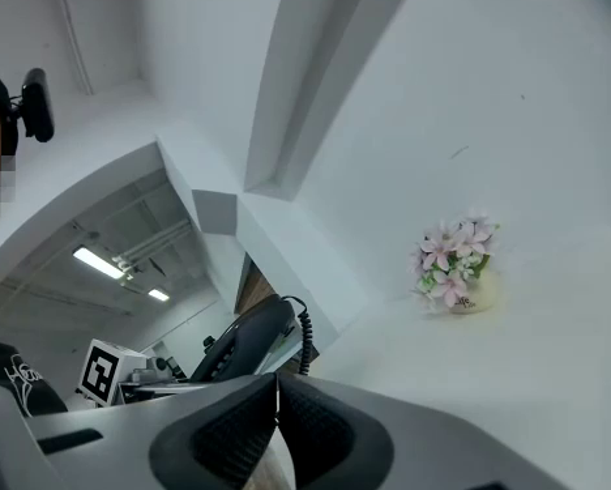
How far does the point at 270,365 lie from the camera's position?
1003 millimetres

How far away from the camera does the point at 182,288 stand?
14.909 ft

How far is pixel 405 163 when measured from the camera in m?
0.452

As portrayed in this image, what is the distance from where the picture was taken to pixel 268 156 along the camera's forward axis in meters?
0.724

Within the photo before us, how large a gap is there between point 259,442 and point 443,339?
0.413 meters

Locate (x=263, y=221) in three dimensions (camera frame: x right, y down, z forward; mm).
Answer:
(-169, -97, 784)

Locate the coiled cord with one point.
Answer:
(307, 331)

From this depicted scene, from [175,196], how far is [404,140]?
9.512 feet

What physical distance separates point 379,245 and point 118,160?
4.372 feet

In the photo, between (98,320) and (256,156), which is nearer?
(256,156)

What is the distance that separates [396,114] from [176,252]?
13.267 ft

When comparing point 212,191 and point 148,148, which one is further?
point 148,148

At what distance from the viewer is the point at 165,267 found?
3.412 metres

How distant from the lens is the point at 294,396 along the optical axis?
0.247 ft

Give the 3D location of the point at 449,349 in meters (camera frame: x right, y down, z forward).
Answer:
(0.273, 0.181, 0.297)

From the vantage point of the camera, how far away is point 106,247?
2.102 m

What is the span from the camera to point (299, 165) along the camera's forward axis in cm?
72.0

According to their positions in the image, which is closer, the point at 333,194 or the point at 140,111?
the point at 333,194
